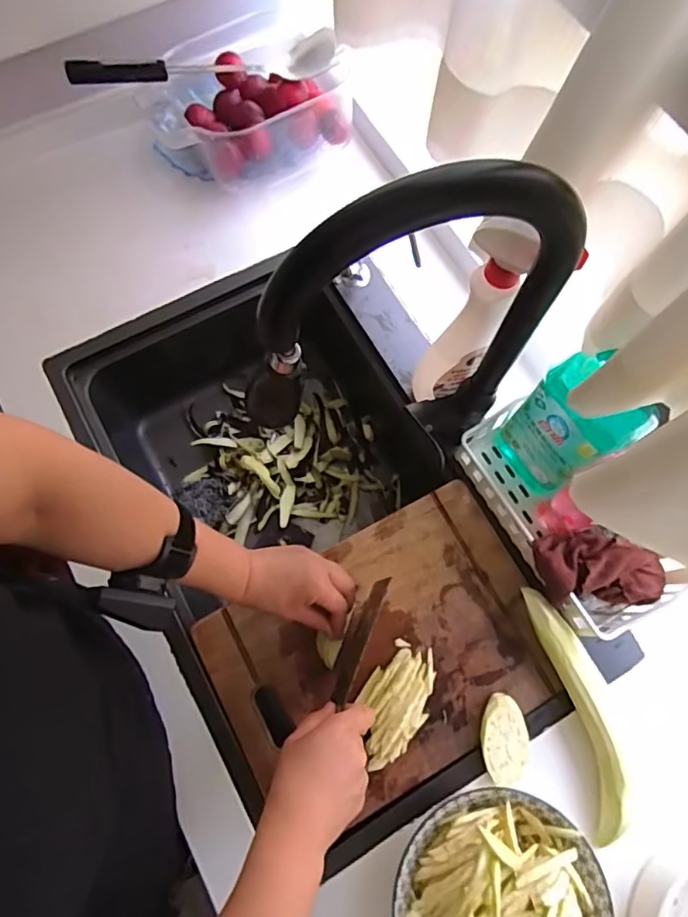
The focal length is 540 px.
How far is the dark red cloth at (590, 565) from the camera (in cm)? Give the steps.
Opposite edges: (534, 565), (662, 565)
Real size ≈ 13.6 cm
Size in the image = 662 - 534 = 128 px
Depth = focal length × real size / size in the image = 540 × 13.6 / 128 = 57.4 cm
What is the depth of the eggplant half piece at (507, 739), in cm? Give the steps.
Opposite edges: (504, 693), (504, 786)
Real size ≈ 9.9 cm
Size in the image = 786 - 693 = 93 px
Depth = focal length × real size / size in the image = 540 × 9.9 / 93 = 57.5 cm
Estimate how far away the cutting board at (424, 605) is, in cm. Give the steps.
Opposite edges: (236, 739), (525, 584)
Real size ≈ 36.5 cm
Size in the image = √((525 - 236)² + (739 - 584)²) = 328 px
Depth = focal length × real size / size in the image = 540 × 36.5 / 328 = 60.1 cm
